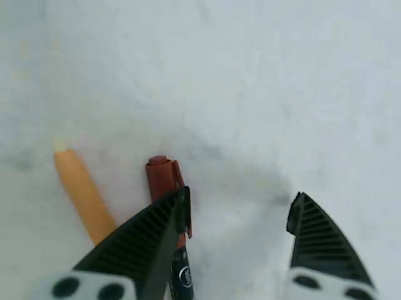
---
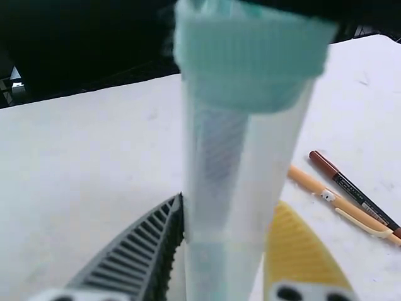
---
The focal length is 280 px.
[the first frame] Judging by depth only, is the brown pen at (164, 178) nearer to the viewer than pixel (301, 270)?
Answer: no
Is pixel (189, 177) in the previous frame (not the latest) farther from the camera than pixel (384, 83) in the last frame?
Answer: no
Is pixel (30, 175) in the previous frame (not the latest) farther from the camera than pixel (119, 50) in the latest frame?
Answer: no
